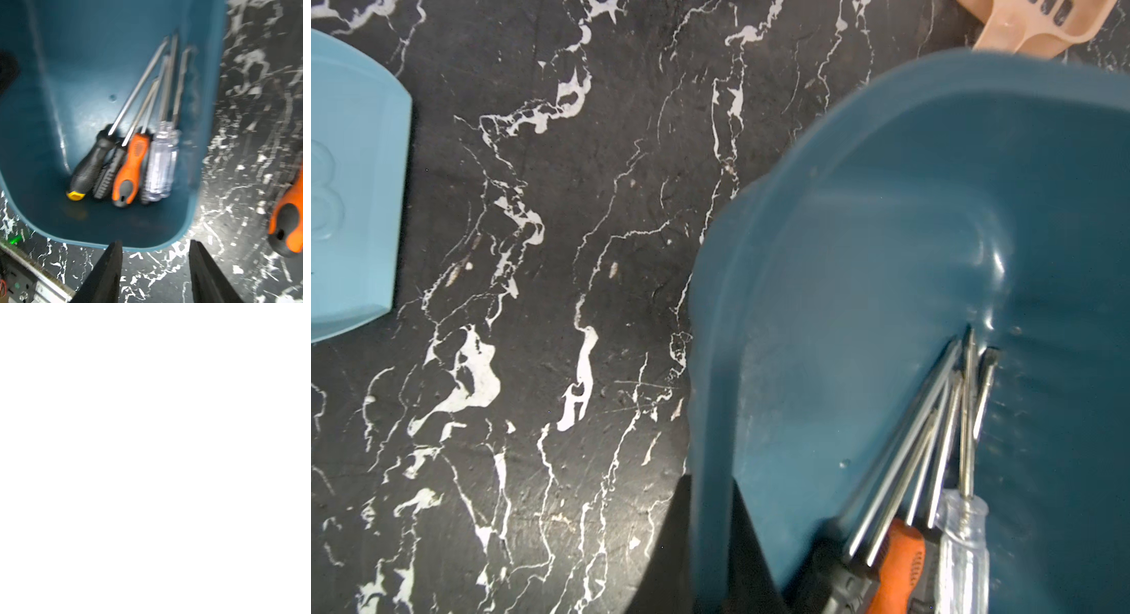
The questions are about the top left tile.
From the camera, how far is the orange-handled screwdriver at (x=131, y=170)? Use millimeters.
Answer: 189 millimeters.
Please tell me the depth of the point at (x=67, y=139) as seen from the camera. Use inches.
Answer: 8.2 inches.
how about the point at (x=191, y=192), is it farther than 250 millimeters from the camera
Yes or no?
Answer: No.
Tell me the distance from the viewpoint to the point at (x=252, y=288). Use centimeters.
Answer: 19.2 centimeters.
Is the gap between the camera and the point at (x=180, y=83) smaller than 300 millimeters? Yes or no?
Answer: Yes.
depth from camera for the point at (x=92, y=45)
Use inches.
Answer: 6.8 inches.
